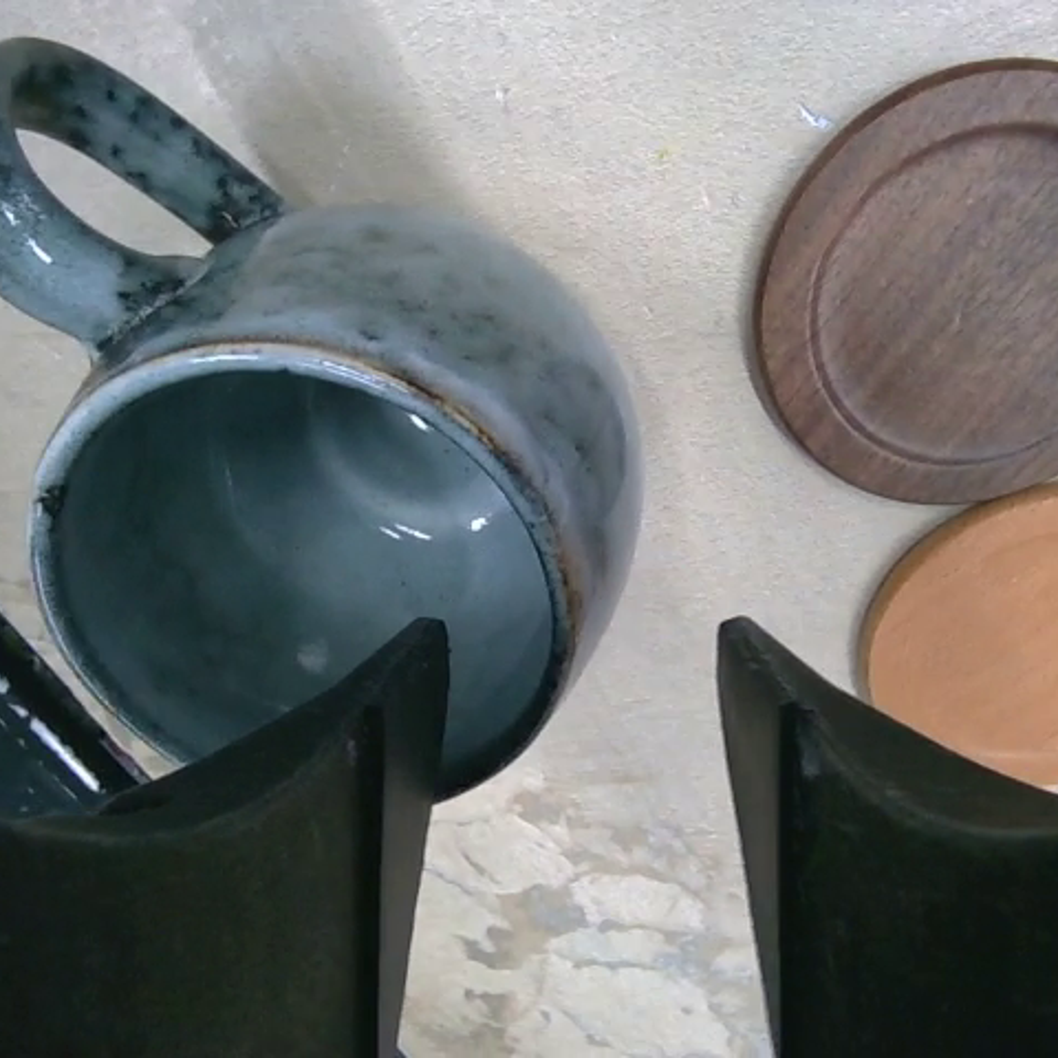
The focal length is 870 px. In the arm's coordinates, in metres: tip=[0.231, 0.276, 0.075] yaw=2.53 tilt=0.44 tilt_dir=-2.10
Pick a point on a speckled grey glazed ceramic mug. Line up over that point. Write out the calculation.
Speckled grey glazed ceramic mug: pixel (347, 424)
Spot straight below the gripper: (595, 487)
Gap right in the image ≈ -0.055 m
Gap up in the image ≈ 0.019 m
Image right, in the arm's axes = (cos(yaw), sin(yaw)) = (cos(2.53), sin(2.53)) = (-0.819, 0.574)
Image up, in the arm's axes = (-sin(yaw), cos(yaw)) = (-0.574, -0.819)
Move = gap right × image right + gap up × image up = -0.055 × (-0.819, 0.574) + 0.019 × (-0.574, -0.819) = (0.034, -0.047) m
Goal = tip + move = (0.231, 0.276) + (0.034, -0.047) = (0.265, 0.229) m
Length of the move = √(0.034² + (-0.047)²) = 0.058 m
Lined up to begin with (within 0.02 m)? 0.058 ≥ 0.02, so no
